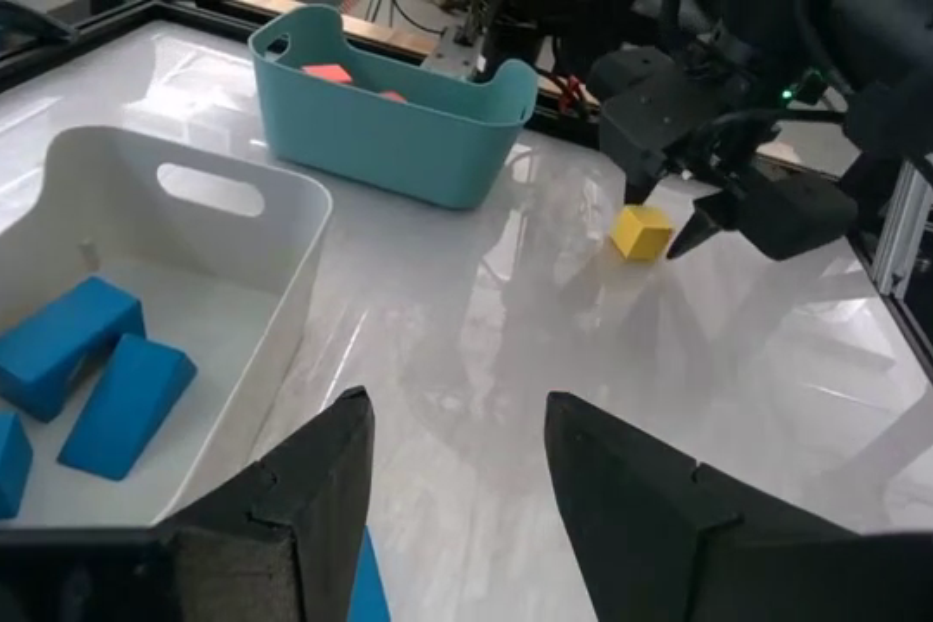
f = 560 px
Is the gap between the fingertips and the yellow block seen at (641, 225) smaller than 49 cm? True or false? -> True
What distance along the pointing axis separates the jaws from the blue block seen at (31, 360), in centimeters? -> 11.7
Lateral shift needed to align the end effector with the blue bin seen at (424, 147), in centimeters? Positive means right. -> -0.2
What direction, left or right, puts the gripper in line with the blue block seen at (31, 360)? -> left
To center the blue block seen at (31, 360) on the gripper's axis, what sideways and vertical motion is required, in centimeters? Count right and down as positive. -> (-17.1, 4.2)
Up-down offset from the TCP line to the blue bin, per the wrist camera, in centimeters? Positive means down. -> -3.2
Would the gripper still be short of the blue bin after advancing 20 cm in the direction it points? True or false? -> True
